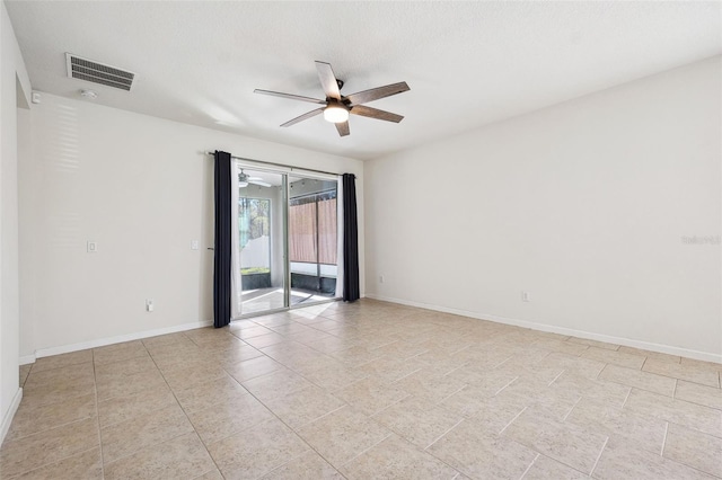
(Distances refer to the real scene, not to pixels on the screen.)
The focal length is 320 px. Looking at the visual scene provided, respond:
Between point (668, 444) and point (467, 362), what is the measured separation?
146 cm

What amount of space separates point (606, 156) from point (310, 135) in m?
3.77

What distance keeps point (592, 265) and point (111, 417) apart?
15.3ft

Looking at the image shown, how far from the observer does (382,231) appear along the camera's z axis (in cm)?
629

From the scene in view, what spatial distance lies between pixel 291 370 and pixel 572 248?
3.43m

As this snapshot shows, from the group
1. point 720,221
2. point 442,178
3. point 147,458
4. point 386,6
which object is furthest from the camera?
point 442,178

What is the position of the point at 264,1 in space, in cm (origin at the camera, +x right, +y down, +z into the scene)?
(-65, -162, 220)

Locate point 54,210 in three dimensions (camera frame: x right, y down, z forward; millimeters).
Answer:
(-3305, -323, 3504)

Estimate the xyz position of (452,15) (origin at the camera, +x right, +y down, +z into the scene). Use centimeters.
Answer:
(66, -162, 234)

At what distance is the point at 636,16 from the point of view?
2385mm

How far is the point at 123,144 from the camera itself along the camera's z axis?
3932 mm

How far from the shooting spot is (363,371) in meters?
2.95

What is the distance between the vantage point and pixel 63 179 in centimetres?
355

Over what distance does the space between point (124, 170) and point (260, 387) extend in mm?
3153

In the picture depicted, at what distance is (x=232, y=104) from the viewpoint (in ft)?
12.4

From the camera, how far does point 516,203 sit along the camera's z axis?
14.2ft

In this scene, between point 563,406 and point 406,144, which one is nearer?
point 563,406

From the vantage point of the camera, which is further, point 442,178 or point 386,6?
point 442,178

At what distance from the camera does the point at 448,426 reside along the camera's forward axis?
2080 mm

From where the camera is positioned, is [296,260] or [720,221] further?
[296,260]

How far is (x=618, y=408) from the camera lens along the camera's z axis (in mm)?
2264

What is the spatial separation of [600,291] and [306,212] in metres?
4.71

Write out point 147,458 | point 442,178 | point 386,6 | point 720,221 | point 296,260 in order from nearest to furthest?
point 147,458 < point 386,6 < point 720,221 < point 442,178 < point 296,260
